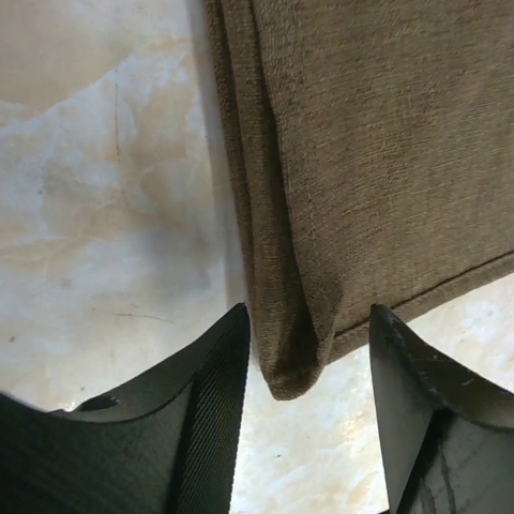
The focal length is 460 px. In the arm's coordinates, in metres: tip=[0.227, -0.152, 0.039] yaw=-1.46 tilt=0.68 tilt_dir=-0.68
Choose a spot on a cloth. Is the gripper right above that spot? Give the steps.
Cloth: pixel (439, 122)
Where the gripper would land: (285, 294)
Error right in the picture ~ 0.069 m
Error up in the picture ~ 0.055 m
Picture right, in the arm's axes = (cos(yaw), sin(yaw)) = (cos(-1.46), sin(-1.46)) = (0.111, -0.994)
Picture up, in the arm's axes = (-sin(yaw), cos(yaw)) = (0.994, 0.111)
Move = error right * picture right + error up * picture up = 0.069 * (0.111, -0.994) + 0.055 * (0.994, 0.111) = (0.062, -0.062) m
Goal = tip + move = (0.227, -0.152) + (0.062, -0.062) = (0.289, -0.214) m
Distance to move = sqrt(0.062**2 + (-0.062)**2) = 0.088 m
Lined up (within 0.02 m)? 0.088 >= 0.02, so no
